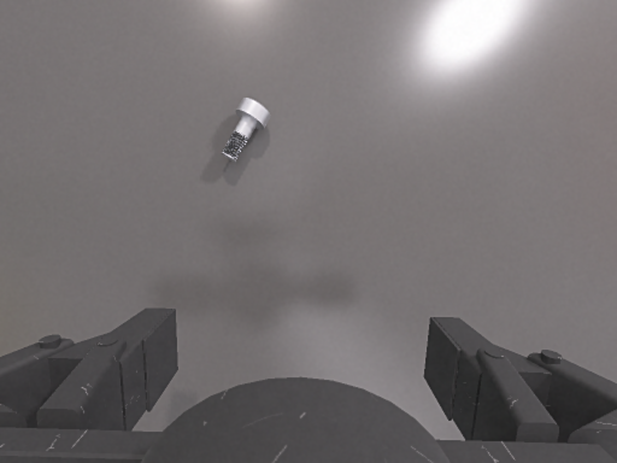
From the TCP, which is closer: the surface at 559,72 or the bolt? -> bolt
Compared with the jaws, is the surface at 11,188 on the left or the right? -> left
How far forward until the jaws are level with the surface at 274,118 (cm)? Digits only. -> 6.4
